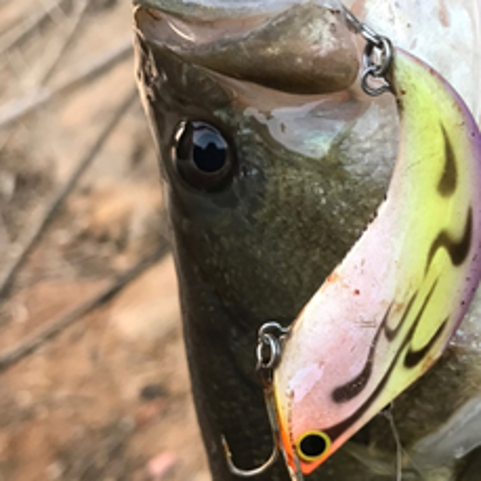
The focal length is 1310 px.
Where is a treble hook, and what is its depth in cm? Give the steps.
Position in the image: (265, 374)
Edge pixels: (263, 473), (272, 322)
Span in the image = sqrt((272 - 263)^2 + (473 - 322)^2) = 151 px
Real span ≈ 2.2 cm
Distance = focal length * real span / span in the image = 1310 * 2.2 / 151 = 19.1 cm
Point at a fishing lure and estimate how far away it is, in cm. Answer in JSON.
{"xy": [383, 269], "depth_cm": 18.4}
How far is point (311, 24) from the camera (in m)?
0.20
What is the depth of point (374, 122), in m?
0.22
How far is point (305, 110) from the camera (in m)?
0.22
